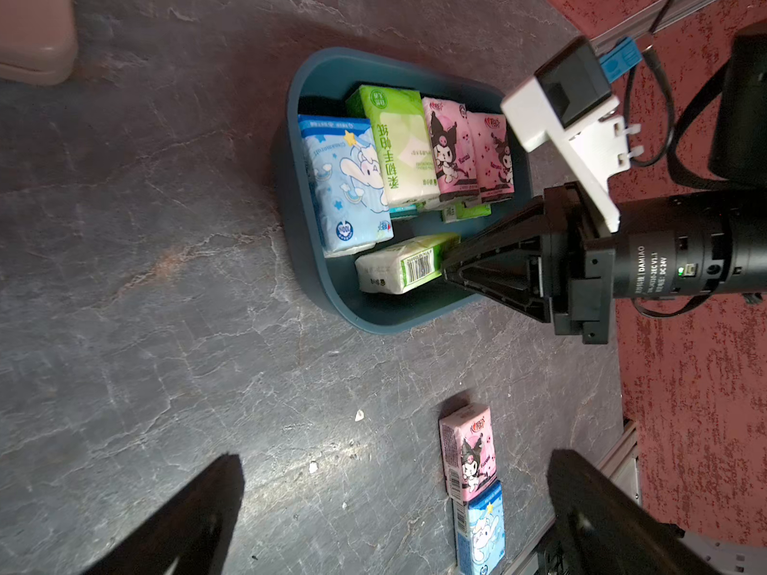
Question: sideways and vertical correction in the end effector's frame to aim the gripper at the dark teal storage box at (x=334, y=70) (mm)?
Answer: Shift 38 millimetres left and 109 millimetres up.

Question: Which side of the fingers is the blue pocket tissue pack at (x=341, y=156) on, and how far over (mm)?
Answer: That's 32 millimetres left.

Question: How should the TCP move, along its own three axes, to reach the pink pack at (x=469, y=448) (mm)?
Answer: You'd move 69 millimetres right, 179 millimetres down and 146 millimetres forward.

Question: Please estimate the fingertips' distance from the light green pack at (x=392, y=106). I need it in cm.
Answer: 20.8 centimetres.

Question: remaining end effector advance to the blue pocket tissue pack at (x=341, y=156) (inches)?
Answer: 5.5 inches.

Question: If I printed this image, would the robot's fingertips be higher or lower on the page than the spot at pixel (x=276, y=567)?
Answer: In the image, the robot's fingertips appear higher than the spot at pixel (x=276, y=567).

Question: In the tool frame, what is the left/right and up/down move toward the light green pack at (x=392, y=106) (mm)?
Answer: It's 3 millimetres left and 90 millimetres up.

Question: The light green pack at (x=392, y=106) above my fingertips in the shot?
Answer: Yes.

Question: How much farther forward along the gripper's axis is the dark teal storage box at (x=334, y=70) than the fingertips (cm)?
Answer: 16.9 centimetres more.

